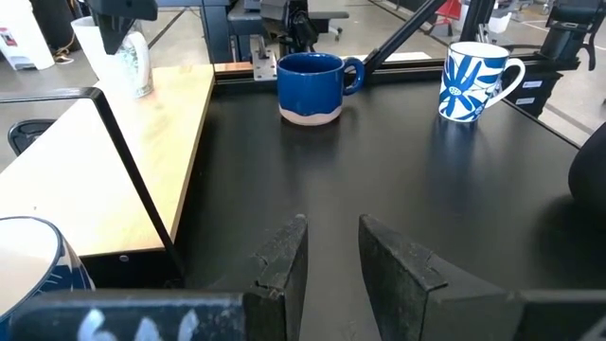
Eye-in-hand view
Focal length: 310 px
Prompt: What distance is the blue-rimmed mug near x=478, y=61 from the robot's fingertips? (Unit: m) Format: JSON
Response: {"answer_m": 0.429}

Prompt: What's the lateral misalignment of the blue mug near x=312, y=89 relative to the jaws? (Unit: m) Format: JSON Use signs: + is left.
Response: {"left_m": 0.001}

Prompt: From the fingertips, how far forward (along the gripper axis) is the blue mug near x=312, y=89? (Unit: m) Format: JSON
Response: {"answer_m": 0.364}

Prompt: How far vertically does the blue mug near x=312, y=89 sit from the gripper's forward line, in the gripper's own frame? (Unit: m) Format: JSON Use signs: + is up.
Response: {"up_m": 0.018}

